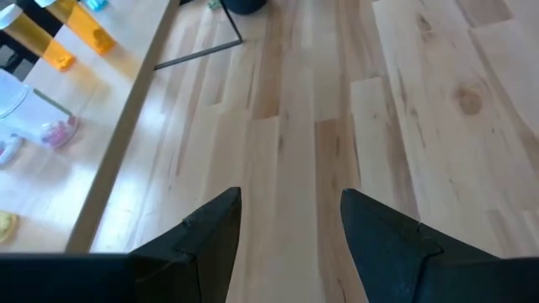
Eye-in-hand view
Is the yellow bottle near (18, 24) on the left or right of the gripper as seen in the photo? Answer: left
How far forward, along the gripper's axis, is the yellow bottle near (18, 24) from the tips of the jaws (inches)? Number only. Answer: 7.2
